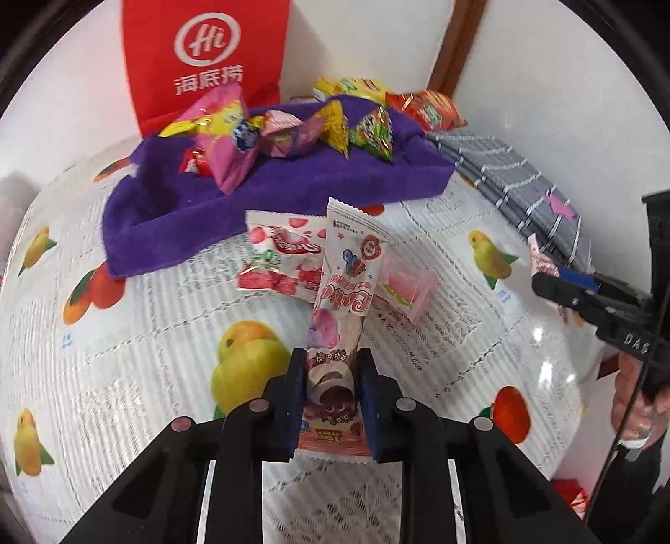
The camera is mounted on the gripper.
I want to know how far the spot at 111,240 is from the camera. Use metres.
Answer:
approximately 0.142 m
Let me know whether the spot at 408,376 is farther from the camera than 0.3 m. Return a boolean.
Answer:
false
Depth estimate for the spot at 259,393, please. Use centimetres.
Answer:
approximately 13.9 cm
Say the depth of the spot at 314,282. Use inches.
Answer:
approximately 6.9 in
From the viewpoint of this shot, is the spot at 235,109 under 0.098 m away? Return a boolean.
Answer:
false
